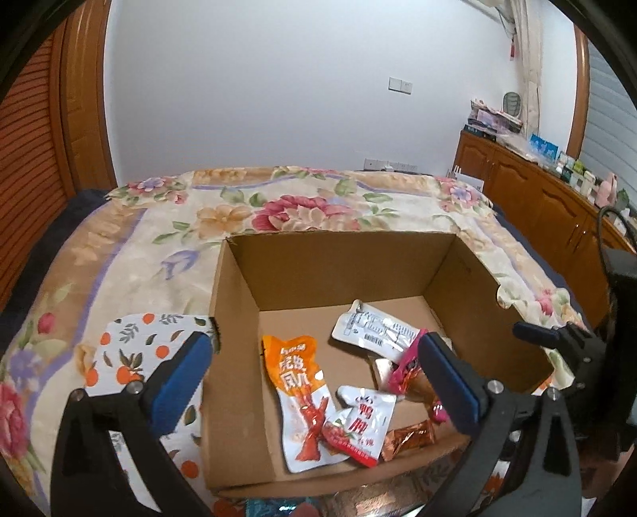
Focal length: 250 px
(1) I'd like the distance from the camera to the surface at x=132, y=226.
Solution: The camera is 0.474 meters from the surface at x=132, y=226.
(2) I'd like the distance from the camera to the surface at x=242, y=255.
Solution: The camera is 0.266 meters from the surface at x=242, y=255.
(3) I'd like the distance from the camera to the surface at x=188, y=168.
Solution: The camera is 1.388 meters from the surface at x=188, y=168.
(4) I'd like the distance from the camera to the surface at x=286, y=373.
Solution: The camera is 0.250 meters from the surface at x=286, y=373.
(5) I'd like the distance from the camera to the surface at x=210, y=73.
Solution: The camera is 1.012 meters from the surface at x=210, y=73.
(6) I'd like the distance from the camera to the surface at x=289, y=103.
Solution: The camera is 1.246 meters from the surface at x=289, y=103.
